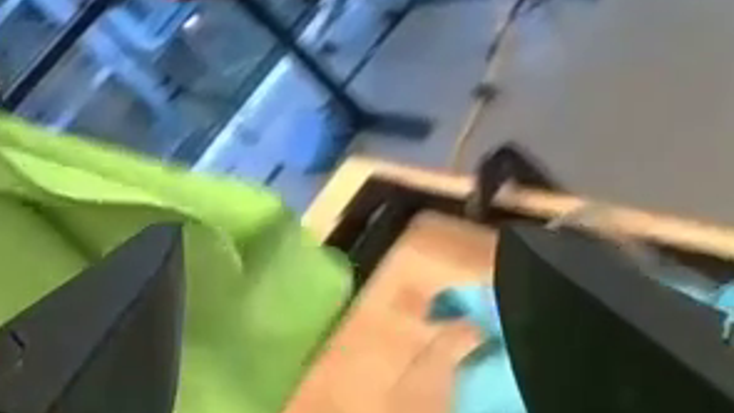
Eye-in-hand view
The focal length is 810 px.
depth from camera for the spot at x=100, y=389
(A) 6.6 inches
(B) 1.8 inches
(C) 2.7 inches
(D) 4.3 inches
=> C
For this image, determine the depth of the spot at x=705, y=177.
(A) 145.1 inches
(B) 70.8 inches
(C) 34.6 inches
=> B
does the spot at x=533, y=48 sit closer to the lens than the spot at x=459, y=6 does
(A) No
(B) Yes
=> B
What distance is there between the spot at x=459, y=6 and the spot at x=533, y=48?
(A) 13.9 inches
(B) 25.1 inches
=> B
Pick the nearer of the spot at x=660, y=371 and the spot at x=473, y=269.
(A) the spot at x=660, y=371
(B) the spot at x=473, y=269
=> A
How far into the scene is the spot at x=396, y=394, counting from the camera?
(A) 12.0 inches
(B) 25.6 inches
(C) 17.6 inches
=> B
